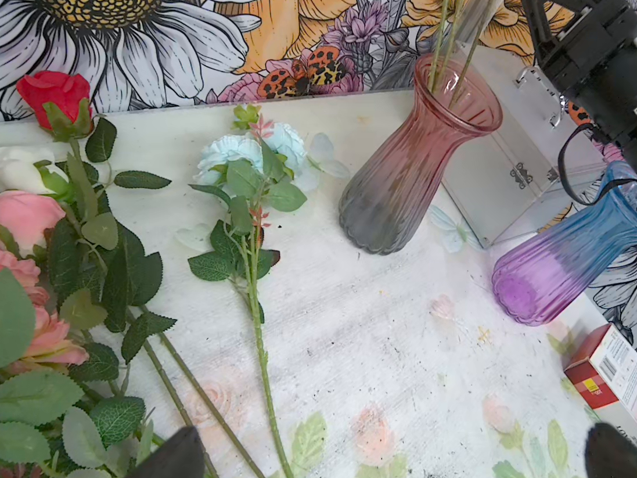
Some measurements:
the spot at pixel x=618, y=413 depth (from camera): 44 centimeters.
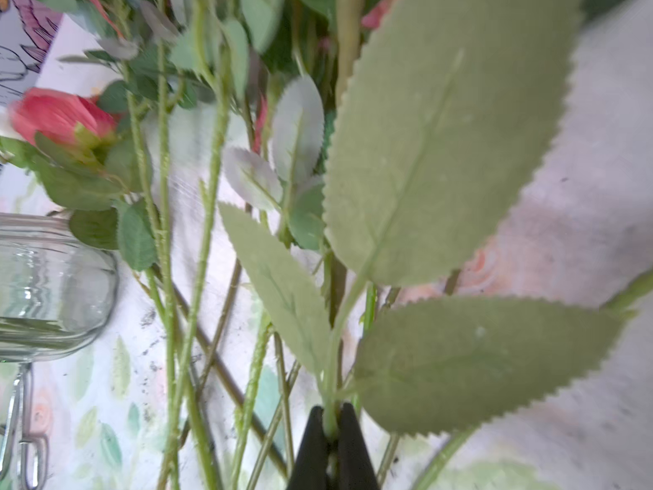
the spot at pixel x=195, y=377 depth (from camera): 18 centimeters.
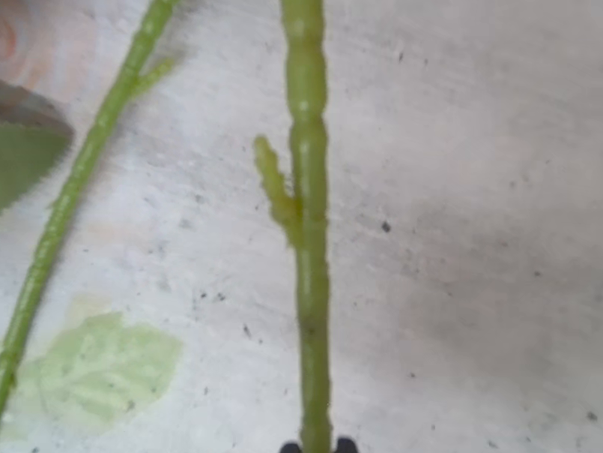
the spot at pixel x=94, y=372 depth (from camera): 16 centimeters.
